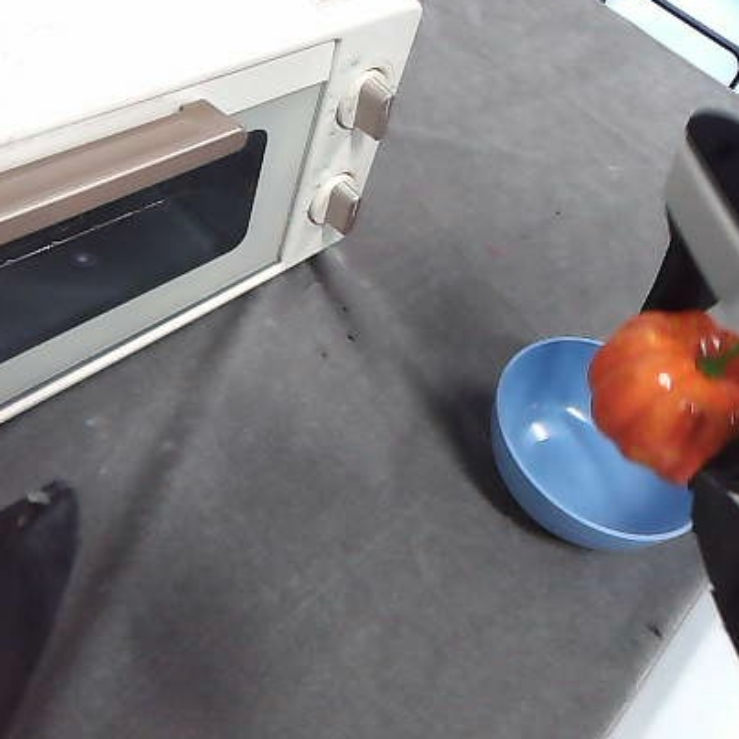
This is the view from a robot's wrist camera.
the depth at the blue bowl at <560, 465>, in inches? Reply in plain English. The camera is separated from the blue bowl at <560, 465> by 20.5 inches.
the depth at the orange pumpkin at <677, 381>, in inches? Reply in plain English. The camera is separated from the orange pumpkin at <677, 381> by 11.8 inches.
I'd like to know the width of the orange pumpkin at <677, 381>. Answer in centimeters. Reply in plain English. From the image, the width of the orange pumpkin at <677, 381> is estimated at 5.9 centimeters.
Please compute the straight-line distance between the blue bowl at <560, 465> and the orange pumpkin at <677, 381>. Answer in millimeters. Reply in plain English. The blue bowl at <560, 465> and the orange pumpkin at <677, 381> are 235 millimeters apart.
